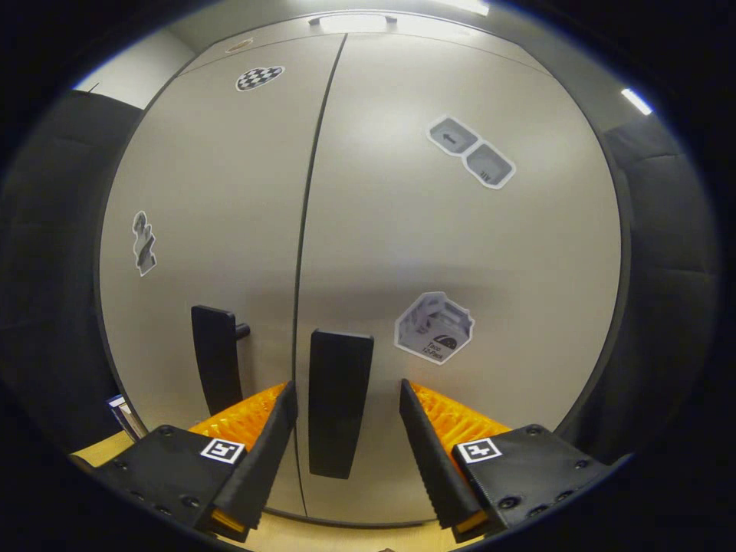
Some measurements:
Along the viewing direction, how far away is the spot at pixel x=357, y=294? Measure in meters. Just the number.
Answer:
0.139
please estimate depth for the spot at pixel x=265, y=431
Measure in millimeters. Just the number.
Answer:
73
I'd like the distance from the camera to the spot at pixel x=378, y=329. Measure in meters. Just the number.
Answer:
0.140
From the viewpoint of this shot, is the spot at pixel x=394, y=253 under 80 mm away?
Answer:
no
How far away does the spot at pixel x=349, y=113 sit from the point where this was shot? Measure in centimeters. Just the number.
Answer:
13.0
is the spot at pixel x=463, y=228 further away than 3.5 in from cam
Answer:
yes
